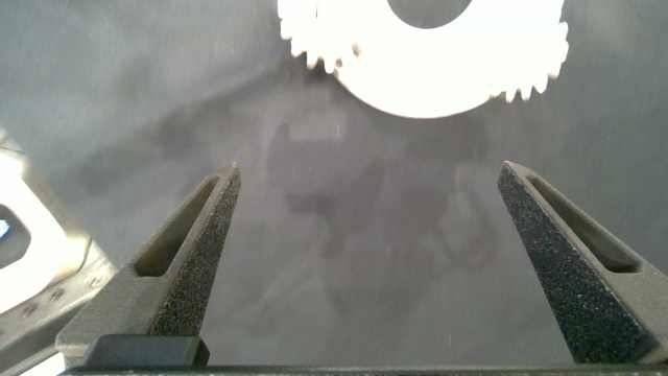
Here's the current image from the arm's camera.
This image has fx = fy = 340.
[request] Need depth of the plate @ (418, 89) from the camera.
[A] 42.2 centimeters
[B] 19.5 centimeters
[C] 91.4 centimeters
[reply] [B]
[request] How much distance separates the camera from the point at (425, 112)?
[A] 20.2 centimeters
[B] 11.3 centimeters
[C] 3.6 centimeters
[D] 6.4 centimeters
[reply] [A]
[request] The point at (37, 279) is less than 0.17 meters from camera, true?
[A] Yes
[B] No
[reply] [B]
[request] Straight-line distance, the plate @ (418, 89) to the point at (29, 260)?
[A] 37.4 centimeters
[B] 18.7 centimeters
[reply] [A]
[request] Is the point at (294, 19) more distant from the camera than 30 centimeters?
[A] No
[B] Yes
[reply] [A]
